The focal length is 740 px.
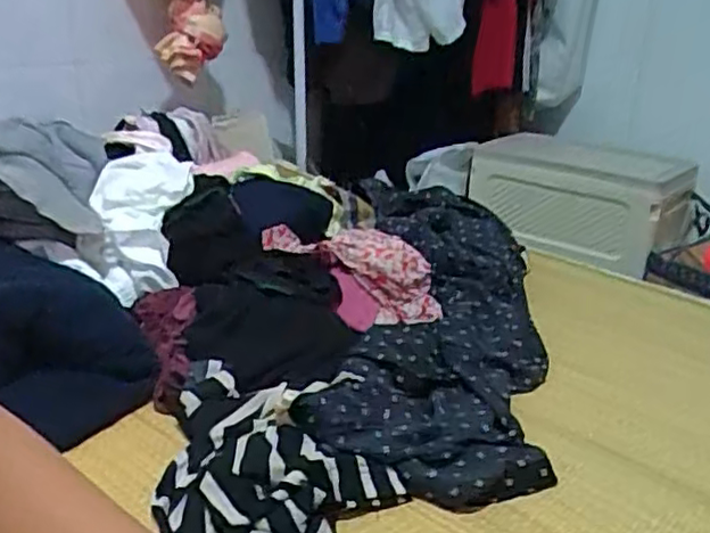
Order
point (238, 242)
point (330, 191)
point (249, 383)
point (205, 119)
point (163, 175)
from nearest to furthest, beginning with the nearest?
point (249, 383)
point (238, 242)
point (163, 175)
point (330, 191)
point (205, 119)

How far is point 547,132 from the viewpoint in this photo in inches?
87.66

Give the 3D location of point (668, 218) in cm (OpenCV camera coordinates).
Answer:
(77.7, -12.0, 183.5)

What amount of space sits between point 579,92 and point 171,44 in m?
1.256

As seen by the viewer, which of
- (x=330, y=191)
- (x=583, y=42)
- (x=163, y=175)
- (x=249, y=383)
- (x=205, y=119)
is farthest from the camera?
(x=583, y=42)

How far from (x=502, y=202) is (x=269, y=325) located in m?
1.106

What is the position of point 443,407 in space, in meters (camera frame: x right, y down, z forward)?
(0.101, 0.160, 0.845)

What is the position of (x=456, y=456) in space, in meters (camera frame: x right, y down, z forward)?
(0.106, 0.196, 0.767)

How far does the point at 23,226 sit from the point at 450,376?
642mm

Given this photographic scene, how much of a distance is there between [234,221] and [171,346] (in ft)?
0.782

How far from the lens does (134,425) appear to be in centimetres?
83.8

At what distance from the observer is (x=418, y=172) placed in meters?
2.054

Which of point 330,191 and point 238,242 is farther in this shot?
point 330,191

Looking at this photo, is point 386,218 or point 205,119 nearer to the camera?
point 386,218

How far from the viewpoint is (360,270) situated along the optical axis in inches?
41.40

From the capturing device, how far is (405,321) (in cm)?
102.2

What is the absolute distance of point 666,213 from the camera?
181.9cm

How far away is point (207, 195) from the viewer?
113.5cm

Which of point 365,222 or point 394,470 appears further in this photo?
point 365,222

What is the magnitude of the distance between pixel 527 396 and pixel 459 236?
1.159 ft

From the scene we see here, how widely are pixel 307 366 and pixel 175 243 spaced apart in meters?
0.316

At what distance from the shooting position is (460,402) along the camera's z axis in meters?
0.860

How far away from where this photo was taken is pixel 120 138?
1408mm
